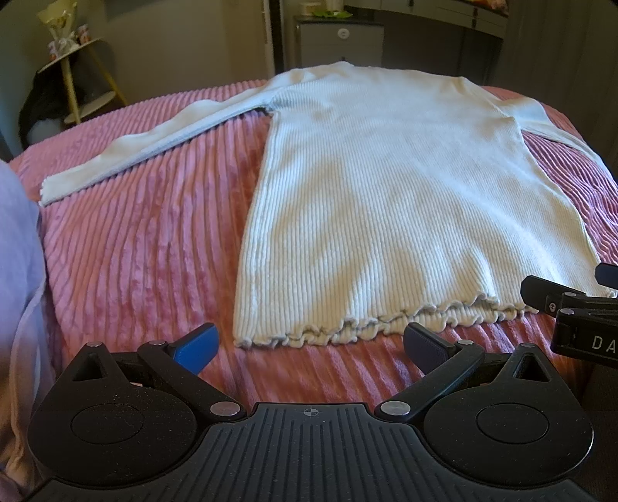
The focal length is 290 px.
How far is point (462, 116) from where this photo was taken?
1.201 ft

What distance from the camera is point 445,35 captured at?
4.223 ft

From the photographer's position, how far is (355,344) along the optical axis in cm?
17.8

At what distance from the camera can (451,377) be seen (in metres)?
0.073

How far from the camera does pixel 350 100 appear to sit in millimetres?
375

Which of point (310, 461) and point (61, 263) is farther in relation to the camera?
point (61, 263)

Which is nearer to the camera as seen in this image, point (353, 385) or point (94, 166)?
point (353, 385)

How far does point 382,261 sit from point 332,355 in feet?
0.254

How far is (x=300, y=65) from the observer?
1.159m

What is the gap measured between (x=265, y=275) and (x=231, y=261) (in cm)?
3.2

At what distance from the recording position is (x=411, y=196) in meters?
0.241

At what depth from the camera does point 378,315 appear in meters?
0.184

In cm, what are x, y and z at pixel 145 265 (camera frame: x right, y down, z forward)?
(-13.1, 0.8, 20.8)

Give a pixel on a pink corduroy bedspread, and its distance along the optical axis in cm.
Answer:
(147,247), 22.0 cm

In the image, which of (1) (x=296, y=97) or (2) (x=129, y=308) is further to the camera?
(1) (x=296, y=97)

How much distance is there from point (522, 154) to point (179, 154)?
457mm

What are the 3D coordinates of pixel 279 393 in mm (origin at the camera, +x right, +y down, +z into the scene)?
(-17, 82, 159)

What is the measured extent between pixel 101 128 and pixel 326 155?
1.385ft
